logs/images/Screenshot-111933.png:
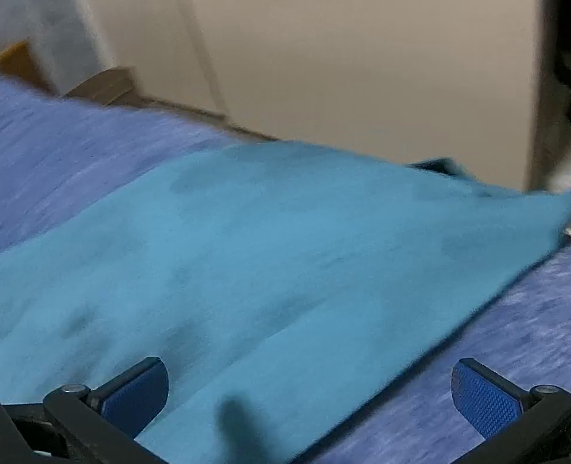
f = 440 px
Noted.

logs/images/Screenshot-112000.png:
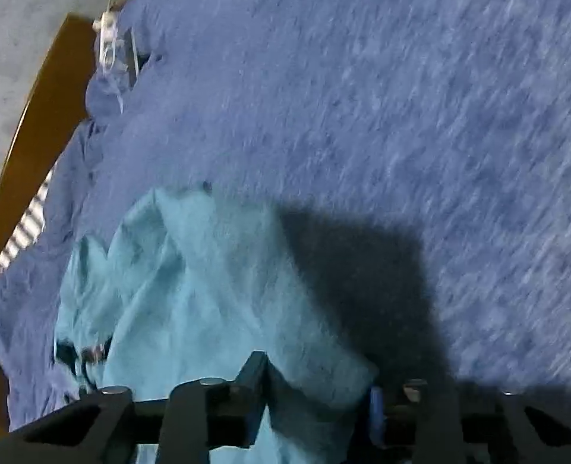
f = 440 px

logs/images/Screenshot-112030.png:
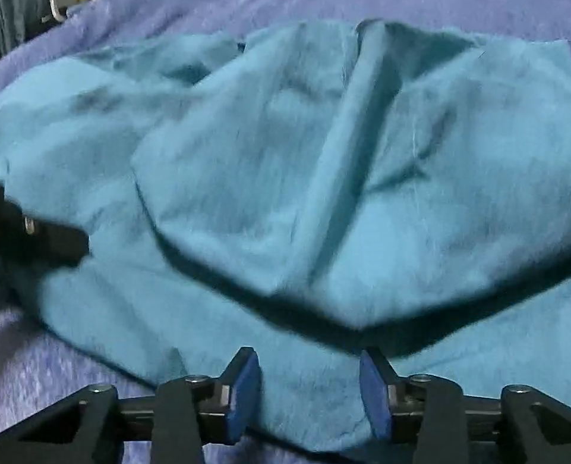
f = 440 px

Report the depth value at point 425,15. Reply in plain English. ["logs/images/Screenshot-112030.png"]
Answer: 52.5 cm, roughly.
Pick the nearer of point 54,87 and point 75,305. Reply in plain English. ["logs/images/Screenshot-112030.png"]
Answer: That would be point 75,305.
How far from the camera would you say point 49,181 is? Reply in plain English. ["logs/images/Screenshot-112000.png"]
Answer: 164.4 cm.
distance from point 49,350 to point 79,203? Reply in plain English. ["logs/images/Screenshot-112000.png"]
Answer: I get 57.7 cm.
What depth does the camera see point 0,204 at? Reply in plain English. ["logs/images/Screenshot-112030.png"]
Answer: The depth is 16.7 cm.
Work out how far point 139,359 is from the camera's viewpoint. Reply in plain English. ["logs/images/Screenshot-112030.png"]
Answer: Close to 19.5 cm.
